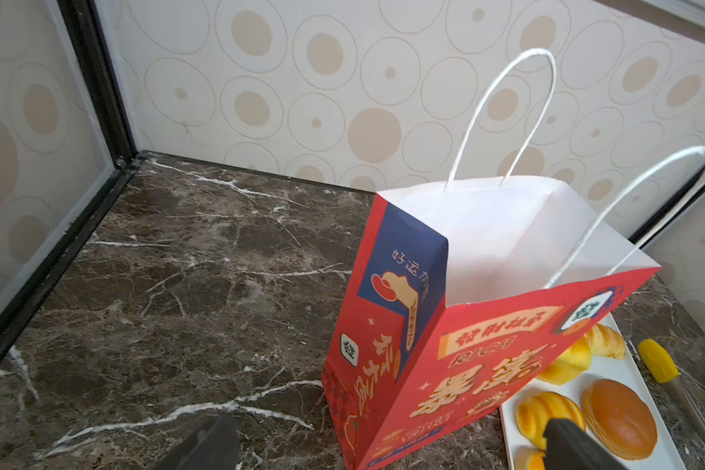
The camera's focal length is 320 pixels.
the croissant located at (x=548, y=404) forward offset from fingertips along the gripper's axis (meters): 0.22
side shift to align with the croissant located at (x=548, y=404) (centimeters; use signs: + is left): -20
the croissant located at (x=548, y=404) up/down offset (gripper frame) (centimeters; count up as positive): -26
